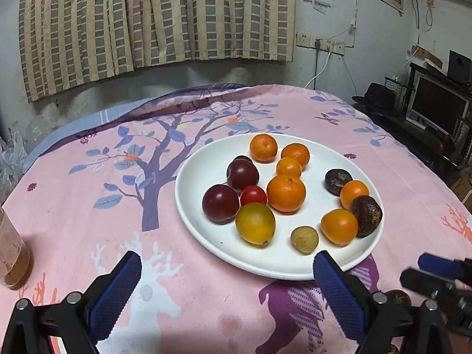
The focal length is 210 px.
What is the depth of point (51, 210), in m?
0.24
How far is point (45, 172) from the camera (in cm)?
31.4
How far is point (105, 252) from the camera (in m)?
0.20
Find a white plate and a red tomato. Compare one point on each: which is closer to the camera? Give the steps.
White plate: at (278, 261), depth ~ 19.1 cm
Red tomato: at (251, 193), depth ~ 22.5 cm
Compare the depths: 19.1 < 22.5
Closer: white plate
